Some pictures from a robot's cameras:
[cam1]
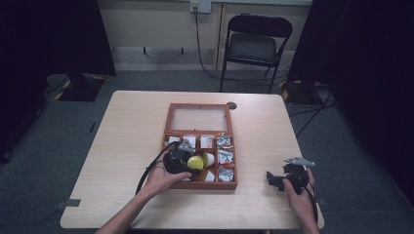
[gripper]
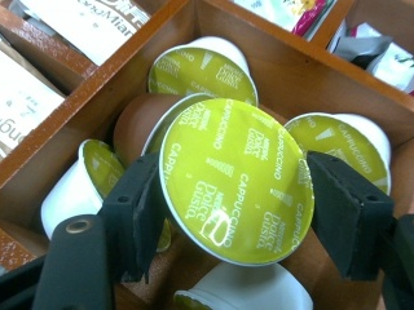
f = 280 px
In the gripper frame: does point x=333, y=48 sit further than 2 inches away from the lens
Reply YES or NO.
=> YES
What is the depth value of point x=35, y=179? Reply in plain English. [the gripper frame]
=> Point x=35, y=179 has a depth from the camera of 3.9 inches.
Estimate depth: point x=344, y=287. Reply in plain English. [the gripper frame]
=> The distance from the camera to point x=344, y=287 is 4.3 inches.
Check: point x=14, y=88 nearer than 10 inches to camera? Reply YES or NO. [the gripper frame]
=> YES
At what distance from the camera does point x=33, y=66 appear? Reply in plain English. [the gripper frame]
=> Looking through the camera, point x=33, y=66 is about 5.0 inches away.
